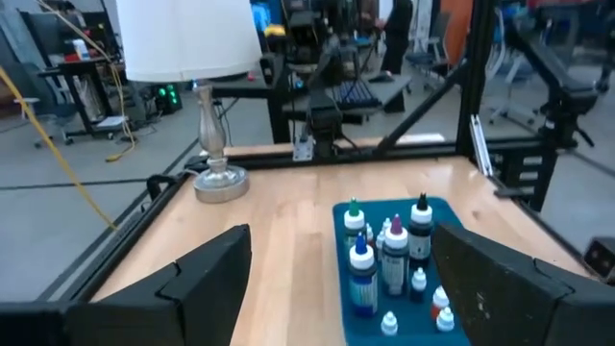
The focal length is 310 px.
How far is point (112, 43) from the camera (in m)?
3.455
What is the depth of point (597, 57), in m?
3.504
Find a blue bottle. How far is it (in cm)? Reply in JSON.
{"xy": [363, 275], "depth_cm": 35.5}
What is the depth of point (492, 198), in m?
0.605
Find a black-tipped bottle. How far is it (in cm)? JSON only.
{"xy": [421, 214], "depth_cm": 41.7}
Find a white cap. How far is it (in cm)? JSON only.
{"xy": [389, 320], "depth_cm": 33.4}
